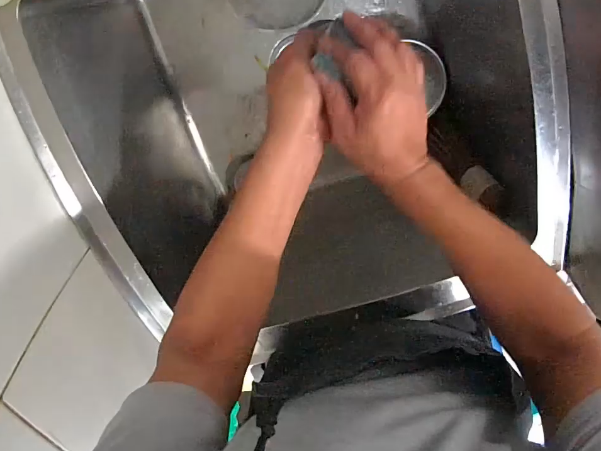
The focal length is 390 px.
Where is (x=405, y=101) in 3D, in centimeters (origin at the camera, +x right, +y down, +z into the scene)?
(9.9, -11.5, 34.1)

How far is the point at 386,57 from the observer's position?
0.330 m

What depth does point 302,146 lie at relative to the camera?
36.8 cm

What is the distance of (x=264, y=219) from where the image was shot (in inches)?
14.17

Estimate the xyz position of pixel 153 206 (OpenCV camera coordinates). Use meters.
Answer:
(-0.220, -0.025, 0.552)

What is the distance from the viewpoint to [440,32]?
1.896 feet

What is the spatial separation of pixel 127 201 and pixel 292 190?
0.248 m

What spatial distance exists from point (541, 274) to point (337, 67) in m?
0.271

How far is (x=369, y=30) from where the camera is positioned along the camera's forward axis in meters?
0.335

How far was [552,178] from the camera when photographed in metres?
0.405

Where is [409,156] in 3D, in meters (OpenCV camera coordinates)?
(0.103, -0.064, 0.351)

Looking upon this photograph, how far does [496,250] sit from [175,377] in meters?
0.308

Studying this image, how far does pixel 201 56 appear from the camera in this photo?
2.117 ft

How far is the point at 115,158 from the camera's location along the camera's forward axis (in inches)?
18.55

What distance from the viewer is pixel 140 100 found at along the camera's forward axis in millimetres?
555
